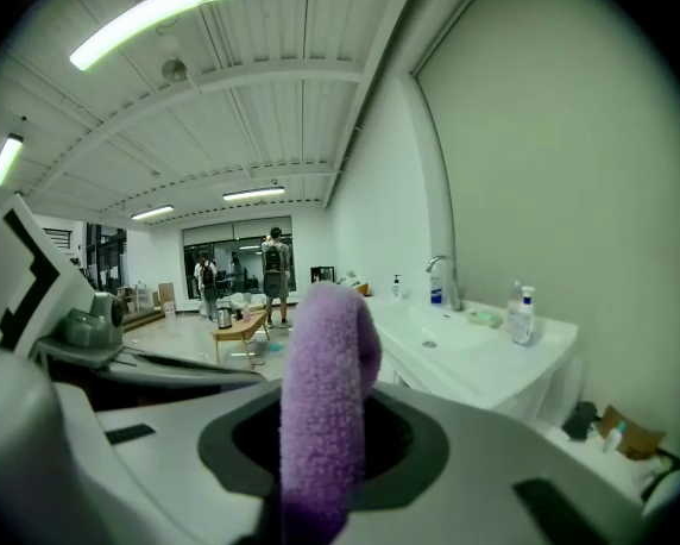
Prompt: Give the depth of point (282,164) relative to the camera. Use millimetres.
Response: roughly 2828 mm

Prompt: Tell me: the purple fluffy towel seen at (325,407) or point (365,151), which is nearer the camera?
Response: the purple fluffy towel seen at (325,407)

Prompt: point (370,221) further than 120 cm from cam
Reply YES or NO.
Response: YES

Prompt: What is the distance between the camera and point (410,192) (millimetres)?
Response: roughly 1182 mm

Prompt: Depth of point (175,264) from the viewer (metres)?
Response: roughly 3.805 m

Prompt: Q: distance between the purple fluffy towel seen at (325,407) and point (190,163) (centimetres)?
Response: roughly 363.7 cm

